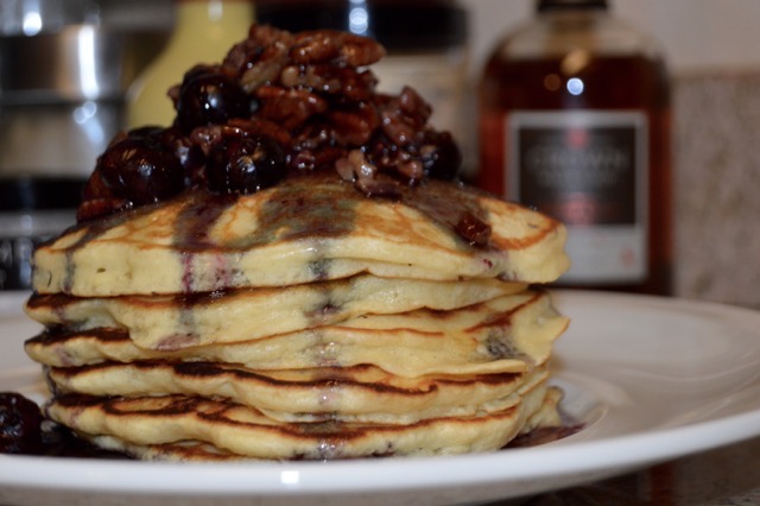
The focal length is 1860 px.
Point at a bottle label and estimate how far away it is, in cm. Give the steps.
Location: (586, 187)
Edges: (549, 112), (634, 282)
Size in the image = √((634 - 549)² + (282 - 112)²) = 190 px
Physical size ≈ 5.8 cm
Distance = focal length × physical size / size in the image = 1860 × 5.8 / 190 = 56.8 cm
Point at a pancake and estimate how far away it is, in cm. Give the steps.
Location: (296, 277)
Edges: (35, 263), (557, 277)
Size in the image = √((557 - 35)² + (277 - 263)²) = 522 px
Physical size ≈ 10.0 cm
Distance = focal length × physical size / size in the image = 1860 × 10.0 / 522 = 35.6 cm
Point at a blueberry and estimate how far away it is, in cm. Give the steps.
Location: (141, 170)
Edges: (97, 159), (184, 181)
Size in the image = √((184 - 97)² + (181 - 159)²) = 90 px
Physical size ≈ 1.8 cm
Distance = focal length × physical size / size in the image = 1860 × 1.8 / 90 = 37.2 cm
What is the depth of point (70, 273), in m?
0.36
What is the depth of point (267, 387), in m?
0.34
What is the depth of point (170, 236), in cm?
35.1
